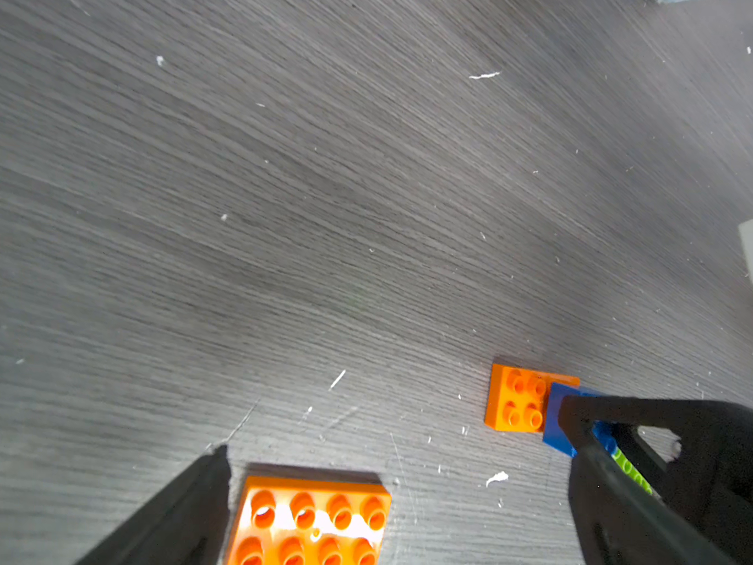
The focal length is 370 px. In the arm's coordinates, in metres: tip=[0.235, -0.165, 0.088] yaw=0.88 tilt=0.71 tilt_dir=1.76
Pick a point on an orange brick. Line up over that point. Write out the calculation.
Orange brick: pixel (309, 526)
Going straight down, the gripper lands at: (309, 404)
Error right in the picture: about -0.002 m
Error up in the picture: about -0.042 m
Picture right, in the arm's axes = (cos(yaw), sin(yaw)) = (cos(0.88), sin(0.88)) = (0.637, 0.771)
Picture up, in the arm's axes = (-sin(yaw), cos(yaw)) = (-0.771, 0.637)
Move = error right * picture right + error up * picture up = -0.002 * (0.637, 0.771) + (-0.042) * (-0.771, 0.637) = (0.031, -0.028) m
Goal = tip + move = (0.235, -0.165) + (0.031, -0.028) = (0.266, -0.193) m
Length of the move = sqrt(0.031^2 + (-0.028)^2) = 0.042 m
Lined up before moving (within 0.02 m)? 0.042 >= 0.02, so no
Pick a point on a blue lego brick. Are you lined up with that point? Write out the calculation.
Blue lego brick: pixel (555, 437)
Going straight down, the gripper lands at: (309, 404)
Error right in the picture: about 0.128 m
Error up in the picture: about -0.028 m
Picture right, in the arm's axes = (cos(yaw), sin(yaw)) = (cos(0.88), sin(0.88)) = (0.637, 0.771)
Picture up, in the arm's axes = (-sin(yaw), cos(yaw)) = (-0.771, 0.637)
Move = error right * picture right + error up * picture up = 0.128 * (0.637, 0.771) + (-0.028) * (-0.771, 0.637) = (0.103, 0.081) m
Goal = tip + move = (0.235, -0.165) + (0.103, 0.081) = (0.338, -0.084) m
Length of the move = sqrt(0.103^2 + 0.081^2) = 0.131 m
Lined up (within 0.02 m)? 0.131 >= 0.02, so no
